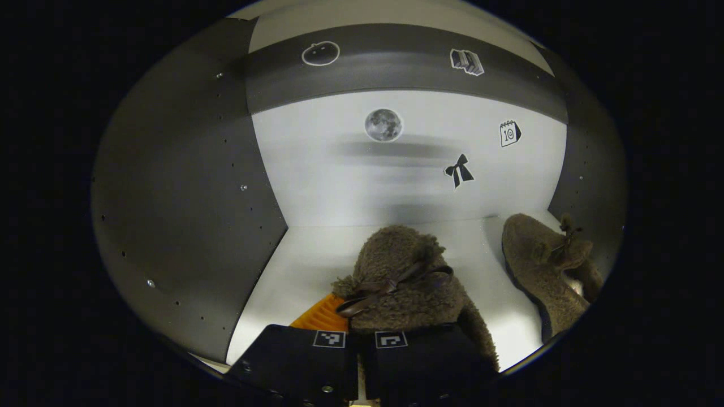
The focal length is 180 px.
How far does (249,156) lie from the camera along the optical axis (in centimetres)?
18.7

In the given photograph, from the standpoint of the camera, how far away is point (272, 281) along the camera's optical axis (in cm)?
18.4

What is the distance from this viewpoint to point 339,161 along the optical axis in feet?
0.66

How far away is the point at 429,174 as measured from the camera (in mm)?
204

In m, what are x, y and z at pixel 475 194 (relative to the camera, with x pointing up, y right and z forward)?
(0.019, 0.158, 0.215)

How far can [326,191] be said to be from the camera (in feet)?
0.75

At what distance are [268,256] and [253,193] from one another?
0.336ft

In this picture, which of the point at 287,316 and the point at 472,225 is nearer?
the point at 287,316

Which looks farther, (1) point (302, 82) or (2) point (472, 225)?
(2) point (472, 225)

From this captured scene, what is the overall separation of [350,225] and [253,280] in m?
0.16

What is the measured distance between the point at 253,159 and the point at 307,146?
77 millimetres

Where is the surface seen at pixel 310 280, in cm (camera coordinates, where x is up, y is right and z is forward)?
(-9.8, -6.0, 18.9)

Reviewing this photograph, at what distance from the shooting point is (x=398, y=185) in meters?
0.22

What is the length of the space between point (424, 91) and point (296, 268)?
0.28 m

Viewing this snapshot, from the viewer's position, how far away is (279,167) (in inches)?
8.21

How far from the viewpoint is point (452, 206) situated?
0.23 meters

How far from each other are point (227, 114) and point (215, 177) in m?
0.08

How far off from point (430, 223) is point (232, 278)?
26.9cm

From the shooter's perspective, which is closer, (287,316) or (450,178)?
(287,316)

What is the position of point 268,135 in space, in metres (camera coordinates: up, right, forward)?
(0.097, -0.113, 0.182)

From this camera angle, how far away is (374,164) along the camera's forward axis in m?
0.20
